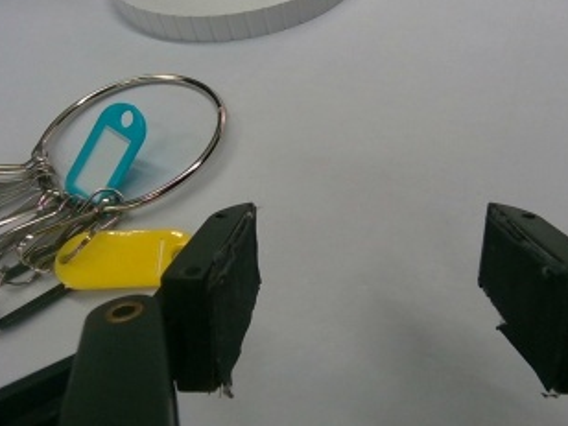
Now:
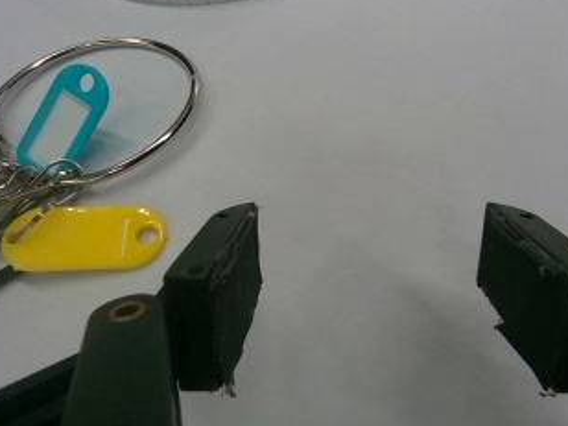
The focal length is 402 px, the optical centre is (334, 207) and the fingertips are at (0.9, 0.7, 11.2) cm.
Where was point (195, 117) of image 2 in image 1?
[222, 146]
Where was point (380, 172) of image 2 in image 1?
[391, 191]
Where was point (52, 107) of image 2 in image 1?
[96, 142]
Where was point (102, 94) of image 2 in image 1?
[140, 129]
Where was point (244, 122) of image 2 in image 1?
[266, 149]
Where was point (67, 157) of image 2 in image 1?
[109, 186]
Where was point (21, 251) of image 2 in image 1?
[71, 271]
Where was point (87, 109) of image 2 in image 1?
[127, 143]
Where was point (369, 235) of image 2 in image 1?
[378, 250]
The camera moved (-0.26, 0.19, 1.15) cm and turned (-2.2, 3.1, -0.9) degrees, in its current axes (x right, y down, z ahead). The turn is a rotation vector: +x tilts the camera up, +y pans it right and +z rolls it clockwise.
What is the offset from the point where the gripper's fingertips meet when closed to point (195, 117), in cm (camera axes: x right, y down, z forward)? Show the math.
In image 1: (222, 146)
Lens distortion: small
With the camera's turn undone = (222, 146) rotated by (2.2, -3.1, 0.9) degrees = (198, 127)
Parallax in y = 127 − 117 = 10 px
Pixels from centre = 127 − 207 = -80 px
Depth = (focal length × move down − pixels from centre × move ahead) ÷ parallax = (402 × 0.19 − (-80) × 1.15) ÷ 10 = (76.38 − (-92)) ÷ 10 = 168.38 ÷ 10 = 16.8 cm
Right of the camera = (x − centre x) × depth ÷ focal length = (195 − 334) × 16.8 ÷ 402 = -5.8 cm
Down from the camera = (y − centre y) × depth ÷ focal length = (117 − 207) × 16.8 ÷ 402 = -3.8 cm
Offset = (right, down, depth) − fingertips = (-5.8, -3.8, 16.8) − (0.9, 0.7, 11.2) = (-6.7, -4.5, 5.6) cm
Between the fingers? no
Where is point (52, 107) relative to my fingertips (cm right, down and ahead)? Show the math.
In image 1: (96, 142)
Lens distortion: small
With the camera's turn undone = (96, 142) rotated by (2.2, -3.1, 0.9) degrees = (65, 119)
Parallax in x = 65 − 52 = 13 px
Pixels from centre = 65 − 334 = -269 px
Depth = (focal length × move right − pixels from centre × move ahead) ÷ parallax = (402 × (-0.26) − (-269) × 1.15) ÷ 13 = (-104.52 − (-309.35)) ÷ 13 = 204.83 ÷ 13 = 15.8 cm
Right of the camera = (x − centre x) × depth ÷ focal length = (52 − 334) × 15.8 ÷ 402 = -11.1 cm
Down from the camera = (y − centre y) × depth ÷ focal length = (107 − 207) × 15.8 ÷ 402 = -3.9 cm
Offset = (right, down, depth) − fingertips = (-11.1, -3.9, 15.8) − (0.9, 0.7, 11.2) = (-12.0, -4.6, 4.6) cm
Between the fingers? no
